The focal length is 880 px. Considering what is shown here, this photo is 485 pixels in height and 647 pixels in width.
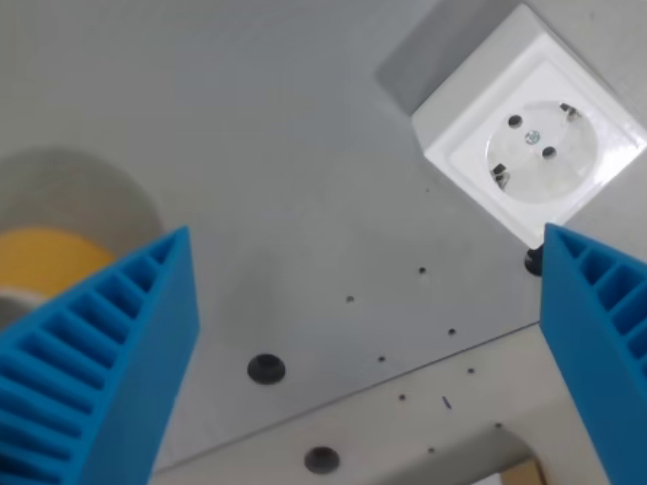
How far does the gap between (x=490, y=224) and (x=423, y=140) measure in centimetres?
7.2

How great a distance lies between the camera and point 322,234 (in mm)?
390

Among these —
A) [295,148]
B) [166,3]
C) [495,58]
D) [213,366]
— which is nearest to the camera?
[495,58]

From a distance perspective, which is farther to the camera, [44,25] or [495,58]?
[44,25]

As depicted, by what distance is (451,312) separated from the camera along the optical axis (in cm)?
40.8

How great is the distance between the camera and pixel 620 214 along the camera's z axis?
1.261ft

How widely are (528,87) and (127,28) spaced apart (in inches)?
6.22

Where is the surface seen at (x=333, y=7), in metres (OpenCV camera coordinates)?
(0.004, -0.092, 0.346)

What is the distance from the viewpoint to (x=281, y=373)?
42.4 centimetres

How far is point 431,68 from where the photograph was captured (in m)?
0.356

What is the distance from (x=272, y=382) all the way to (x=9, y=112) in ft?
0.556

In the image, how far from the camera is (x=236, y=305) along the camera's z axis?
407mm

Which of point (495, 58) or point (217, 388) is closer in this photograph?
point (495, 58)

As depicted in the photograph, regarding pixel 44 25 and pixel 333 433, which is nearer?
pixel 44 25

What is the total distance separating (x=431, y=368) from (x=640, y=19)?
0.183m

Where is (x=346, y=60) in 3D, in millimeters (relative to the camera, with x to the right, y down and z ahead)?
(9, -74, 355)

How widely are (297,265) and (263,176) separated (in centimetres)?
4.5

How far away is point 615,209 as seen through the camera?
15.10 inches

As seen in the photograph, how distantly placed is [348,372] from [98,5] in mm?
199

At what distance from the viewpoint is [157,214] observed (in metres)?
0.386

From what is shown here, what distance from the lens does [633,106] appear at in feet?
1.189

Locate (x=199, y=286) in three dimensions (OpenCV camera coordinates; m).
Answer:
(-0.056, 0.020, 0.403)

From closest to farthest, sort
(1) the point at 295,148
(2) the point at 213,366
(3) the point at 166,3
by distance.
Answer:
(3) the point at 166,3 < (1) the point at 295,148 < (2) the point at 213,366
